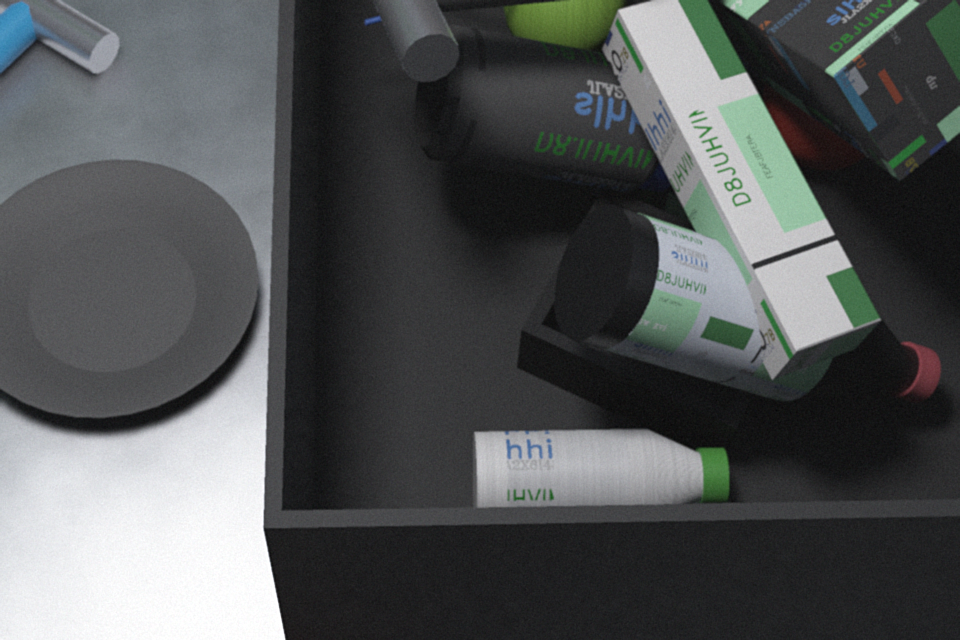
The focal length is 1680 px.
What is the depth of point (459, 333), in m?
0.935
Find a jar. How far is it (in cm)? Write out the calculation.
Position in the image: (535, 114)
Opposite edges: (417, 88), (640, 124)
Size in the image = √((640 − 417)² + (124 − 88)²) = 226 px
Actual size ≈ 12.1 cm
Distance = focal length × actual size ÷ size in the image = 1680 × 12.1 ÷ 226 = 89.9 cm
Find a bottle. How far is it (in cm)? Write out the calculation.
Position in the image: (593, 469)
Opposite edges: (473, 469), (727, 465)
Size in the image = √((727 − 473)² + (469 − 465)²) = 254 px
Actual size ≈ 13.0 cm
Distance = focal length × actual size ÷ size in the image = 1680 × 13.0 ÷ 254 = 86.0 cm
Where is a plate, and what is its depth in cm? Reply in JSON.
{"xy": [119, 287], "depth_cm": 94.0}
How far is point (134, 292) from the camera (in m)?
0.939
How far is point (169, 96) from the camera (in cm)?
101.1
